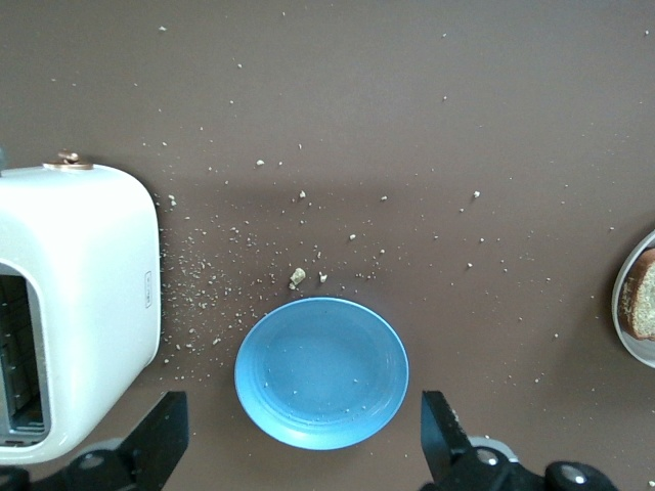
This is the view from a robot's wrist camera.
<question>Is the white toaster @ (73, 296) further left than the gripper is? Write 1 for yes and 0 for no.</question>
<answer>1</answer>
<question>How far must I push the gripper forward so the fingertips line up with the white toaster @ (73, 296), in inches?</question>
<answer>Moving straight along its axis, the tool tip reaches the level of the white toaster @ (73, 296) after 4.7 inches.</answer>
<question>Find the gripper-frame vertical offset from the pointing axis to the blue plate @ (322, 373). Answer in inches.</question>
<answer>The gripper's vertical error to the blue plate @ (322, 373), expressed in its own frame, is 4.4 inches down.</answer>
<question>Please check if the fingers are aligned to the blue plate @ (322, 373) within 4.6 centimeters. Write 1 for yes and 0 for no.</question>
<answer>0</answer>
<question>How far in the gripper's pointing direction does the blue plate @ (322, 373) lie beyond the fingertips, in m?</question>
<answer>The approach-axis offset between the TCP and the blue plate @ (322, 373) is 0.298 meters.</answer>
